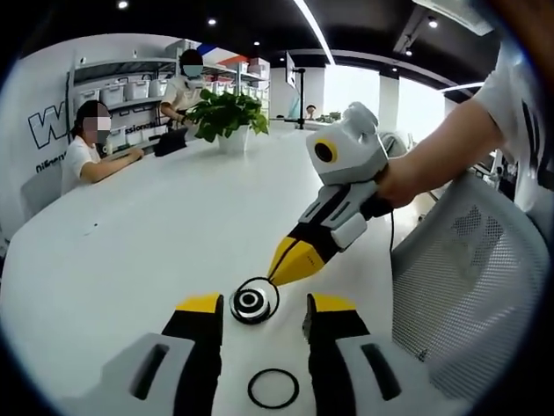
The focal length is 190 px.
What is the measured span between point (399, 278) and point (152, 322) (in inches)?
13.83

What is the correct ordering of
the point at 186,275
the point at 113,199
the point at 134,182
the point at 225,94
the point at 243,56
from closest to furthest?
the point at 186,275, the point at 113,199, the point at 134,182, the point at 225,94, the point at 243,56

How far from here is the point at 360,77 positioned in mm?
3747

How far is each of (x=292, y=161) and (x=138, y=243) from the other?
580 millimetres

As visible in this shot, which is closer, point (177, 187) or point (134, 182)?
point (177, 187)

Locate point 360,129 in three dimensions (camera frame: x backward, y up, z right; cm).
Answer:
(-15.7, 7.7, 8.2)

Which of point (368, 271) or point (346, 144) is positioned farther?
point (368, 271)

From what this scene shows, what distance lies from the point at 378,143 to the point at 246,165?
20.62 inches

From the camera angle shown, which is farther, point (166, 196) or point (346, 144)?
point (166, 196)

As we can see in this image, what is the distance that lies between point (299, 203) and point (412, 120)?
5333 millimetres

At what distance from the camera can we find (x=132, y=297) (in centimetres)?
17.0

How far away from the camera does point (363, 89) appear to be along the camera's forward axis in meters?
3.866

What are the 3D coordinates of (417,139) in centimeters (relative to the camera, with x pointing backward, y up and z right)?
(-367.7, 184.4, 375.3)

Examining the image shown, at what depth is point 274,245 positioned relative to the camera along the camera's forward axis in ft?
0.927

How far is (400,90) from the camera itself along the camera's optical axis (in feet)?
11.234

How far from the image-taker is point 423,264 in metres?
0.204

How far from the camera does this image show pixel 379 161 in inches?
6.35

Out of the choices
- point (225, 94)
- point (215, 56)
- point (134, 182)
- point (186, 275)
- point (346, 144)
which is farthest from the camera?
point (215, 56)

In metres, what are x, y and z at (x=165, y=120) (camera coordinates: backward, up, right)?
(-2.207, 1.332, -1.662)

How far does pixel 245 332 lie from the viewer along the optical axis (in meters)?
0.160

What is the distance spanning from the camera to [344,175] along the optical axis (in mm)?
180

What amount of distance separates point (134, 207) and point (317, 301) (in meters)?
0.478

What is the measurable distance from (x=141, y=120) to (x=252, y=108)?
2344 mm
